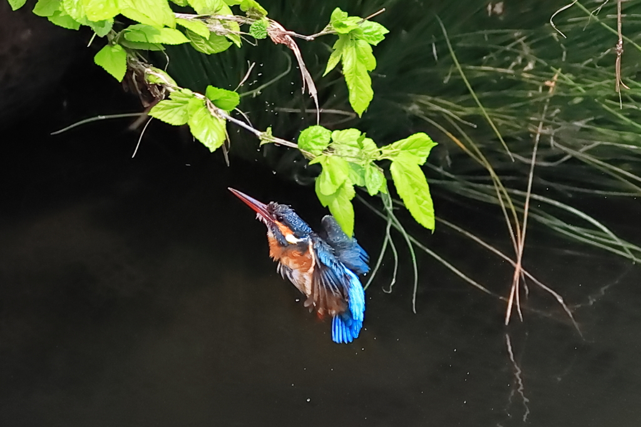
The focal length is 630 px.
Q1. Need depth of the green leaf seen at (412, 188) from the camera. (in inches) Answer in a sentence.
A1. The camera is separated from the green leaf seen at (412, 188) by 18 inches.

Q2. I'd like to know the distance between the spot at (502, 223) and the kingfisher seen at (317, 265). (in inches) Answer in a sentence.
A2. The real-world distance between the spot at (502, 223) and the kingfisher seen at (317, 265) is approximately 7 inches.

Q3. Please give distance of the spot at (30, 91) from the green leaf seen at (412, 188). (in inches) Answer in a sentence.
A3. Measured in 3D, the distance from the spot at (30, 91) to the green leaf seen at (412, 188) is 13 inches.

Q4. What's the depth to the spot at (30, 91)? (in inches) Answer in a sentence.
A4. The spot at (30, 91) lies at roughly 21 inches from the camera.

